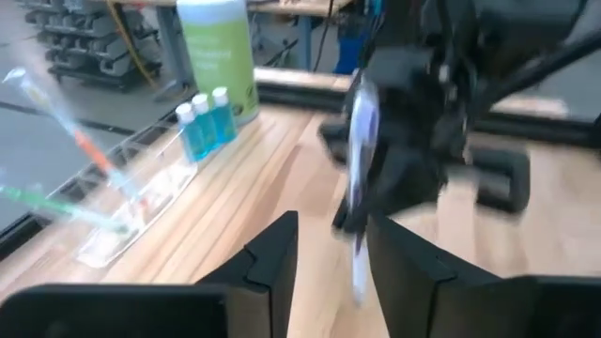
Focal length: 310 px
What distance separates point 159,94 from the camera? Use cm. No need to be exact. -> Approximately 263 cm
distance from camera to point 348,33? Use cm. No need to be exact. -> Approximately 204 cm
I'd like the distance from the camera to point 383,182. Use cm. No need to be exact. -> Approximately 23 cm
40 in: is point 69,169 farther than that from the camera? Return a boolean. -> True
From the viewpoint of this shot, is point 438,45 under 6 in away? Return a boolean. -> False
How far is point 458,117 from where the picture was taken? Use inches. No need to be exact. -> Approximately 9 in
